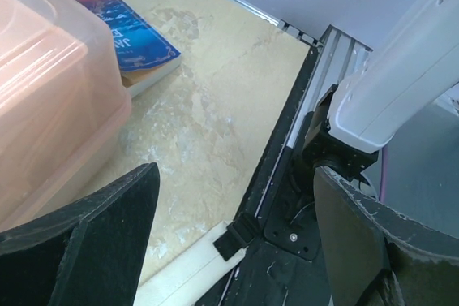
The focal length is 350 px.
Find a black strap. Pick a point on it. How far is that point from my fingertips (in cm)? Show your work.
Where the fingertips would meet: pixel (236, 172), depth ~ 14.8 cm
Black strap: pixel (242, 230), depth ~ 39.9 cm
Forward = object depth - fingertip depth = 39.9 - 14.8 = 25.1 cm
Right of the fingertips ~ -0.5 cm
Down from the fingertips ~ 10.8 cm
Total distance = sqrt(forward**2 + right**2 + down**2) = sqrt(25.1**2 + (-0.5)**2 + 10.8**2) = 27.3 cm
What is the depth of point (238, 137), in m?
0.469
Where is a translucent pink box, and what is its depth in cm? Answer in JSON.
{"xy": [18, 102], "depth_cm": 20.1}
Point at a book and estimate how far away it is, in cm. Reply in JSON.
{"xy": [147, 55], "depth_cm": 44.3}
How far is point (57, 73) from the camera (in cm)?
21.8
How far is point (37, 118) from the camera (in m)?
0.223
